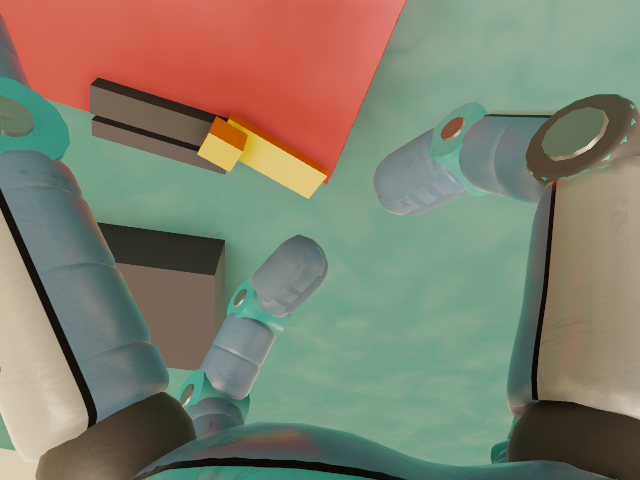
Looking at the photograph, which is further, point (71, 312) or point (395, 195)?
point (395, 195)

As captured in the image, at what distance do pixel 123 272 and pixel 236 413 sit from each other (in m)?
0.216

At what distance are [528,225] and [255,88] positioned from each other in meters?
0.207

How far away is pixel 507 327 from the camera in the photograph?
0.374 m

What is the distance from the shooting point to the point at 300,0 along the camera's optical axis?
0.166m

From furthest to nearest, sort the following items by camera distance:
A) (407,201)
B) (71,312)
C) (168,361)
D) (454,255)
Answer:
1. (168,361)
2. (454,255)
3. (407,201)
4. (71,312)

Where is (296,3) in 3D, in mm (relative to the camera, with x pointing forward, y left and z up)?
(167, 9, 87)

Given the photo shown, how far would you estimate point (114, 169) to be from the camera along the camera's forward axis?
0.934ft

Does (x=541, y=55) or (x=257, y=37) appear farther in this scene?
(x=541, y=55)

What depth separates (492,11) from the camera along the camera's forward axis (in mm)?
215

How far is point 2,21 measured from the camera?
6.5 cm

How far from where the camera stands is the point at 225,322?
124mm

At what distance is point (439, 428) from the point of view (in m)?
0.498

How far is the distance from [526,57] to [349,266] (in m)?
0.175

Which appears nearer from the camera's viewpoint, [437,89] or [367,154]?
[437,89]

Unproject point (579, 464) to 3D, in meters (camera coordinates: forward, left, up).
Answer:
(0.041, -0.024, -0.020)

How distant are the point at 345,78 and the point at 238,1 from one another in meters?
0.050

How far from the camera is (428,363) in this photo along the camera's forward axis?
1.359ft

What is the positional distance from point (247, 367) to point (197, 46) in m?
0.129

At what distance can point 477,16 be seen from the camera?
0.216 m

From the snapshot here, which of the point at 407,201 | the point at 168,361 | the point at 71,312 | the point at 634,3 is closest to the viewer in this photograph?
the point at 71,312

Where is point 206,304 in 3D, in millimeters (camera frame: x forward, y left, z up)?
(316, 79, -45)

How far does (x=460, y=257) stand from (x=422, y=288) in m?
0.041
